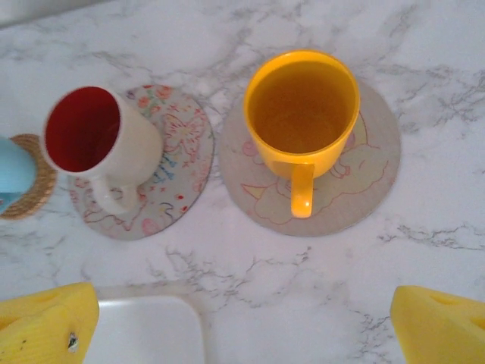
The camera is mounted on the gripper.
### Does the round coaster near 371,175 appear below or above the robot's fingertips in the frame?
In the frame, the round coaster near 371,175 is above the robot's fingertips.

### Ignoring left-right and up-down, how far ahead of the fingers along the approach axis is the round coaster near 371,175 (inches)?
Looks like 7.6 inches.

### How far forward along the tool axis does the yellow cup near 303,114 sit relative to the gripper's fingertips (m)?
About 0.235 meters, forward only.

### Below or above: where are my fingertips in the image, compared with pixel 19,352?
In the image, the fingertips are above pixel 19,352.

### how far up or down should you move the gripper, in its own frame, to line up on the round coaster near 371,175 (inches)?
It's 1.5 inches down.

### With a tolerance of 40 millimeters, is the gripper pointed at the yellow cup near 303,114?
No

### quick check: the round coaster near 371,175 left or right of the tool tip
Right for the round coaster near 371,175.

